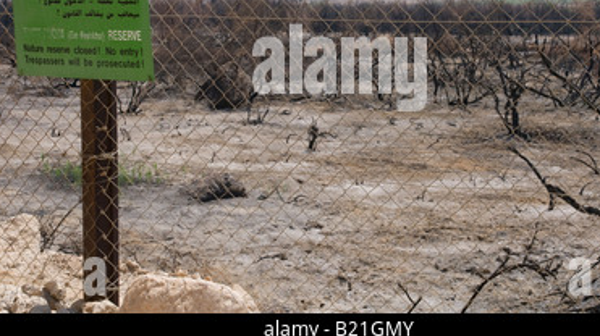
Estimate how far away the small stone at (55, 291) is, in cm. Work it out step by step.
Opposite edges: (43, 289), (65, 289)
Real size ~ 9.9 cm
Size in pixels = 65 - 43 = 22 px
Focal length ~ 860 px
Depth = focal length * real size / size in pixels = 860 * 9.9 / 22 = 387.0 cm
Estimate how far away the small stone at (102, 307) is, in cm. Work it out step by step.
Opposite edges: (81, 307), (118, 306)
Real size ~ 14.3 cm
Size in pixels = sqrt((118 - 81)**2 + (307 - 306)**2) = 37 px
Depth = focal length * real size / size in pixels = 860 * 14.3 / 37 = 332.4 cm
